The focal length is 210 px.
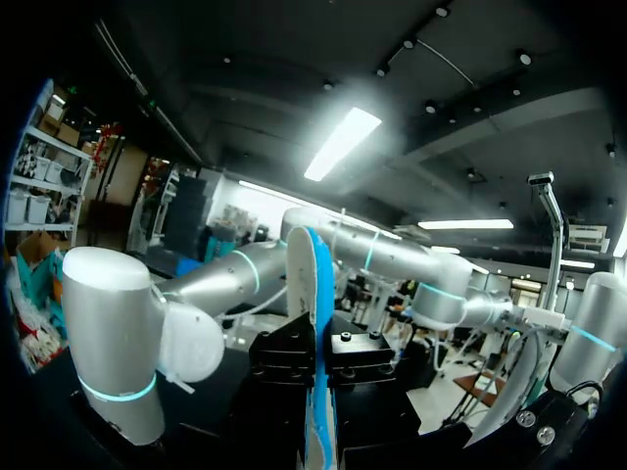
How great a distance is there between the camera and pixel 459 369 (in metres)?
2.08

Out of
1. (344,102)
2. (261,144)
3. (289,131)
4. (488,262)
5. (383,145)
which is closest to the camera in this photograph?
(344,102)

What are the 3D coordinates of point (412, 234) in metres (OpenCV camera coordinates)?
(2.434, -0.148, 4.985)

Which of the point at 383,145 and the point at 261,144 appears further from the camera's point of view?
the point at 261,144

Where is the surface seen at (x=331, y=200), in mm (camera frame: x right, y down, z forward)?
(293, -916, 4691)

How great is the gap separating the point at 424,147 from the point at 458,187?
1268 mm

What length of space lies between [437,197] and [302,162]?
265.2 centimetres

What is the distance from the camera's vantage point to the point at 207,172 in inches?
166.20

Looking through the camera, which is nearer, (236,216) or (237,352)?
(237,352)

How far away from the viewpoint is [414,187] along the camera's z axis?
11.027 ft

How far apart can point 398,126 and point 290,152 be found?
6.831ft

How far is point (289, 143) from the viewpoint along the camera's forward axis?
3.28 meters

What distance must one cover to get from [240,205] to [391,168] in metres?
3.24

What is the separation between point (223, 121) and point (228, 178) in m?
1.52

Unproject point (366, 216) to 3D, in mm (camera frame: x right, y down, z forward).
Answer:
(1138, -553, 4808)

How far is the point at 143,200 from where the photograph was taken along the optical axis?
9.901ft

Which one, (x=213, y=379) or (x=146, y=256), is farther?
(x=146, y=256)

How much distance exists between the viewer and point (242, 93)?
2131 mm

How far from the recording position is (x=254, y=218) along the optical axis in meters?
4.34

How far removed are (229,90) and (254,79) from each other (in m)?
0.44

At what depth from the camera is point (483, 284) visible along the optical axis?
13.440 ft

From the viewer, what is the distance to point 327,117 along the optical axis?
7.854ft

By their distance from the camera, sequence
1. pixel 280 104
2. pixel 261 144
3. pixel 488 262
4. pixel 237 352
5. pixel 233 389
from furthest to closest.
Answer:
1. pixel 488 262
2. pixel 261 144
3. pixel 280 104
4. pixel 237 352
5. pixel 233 389
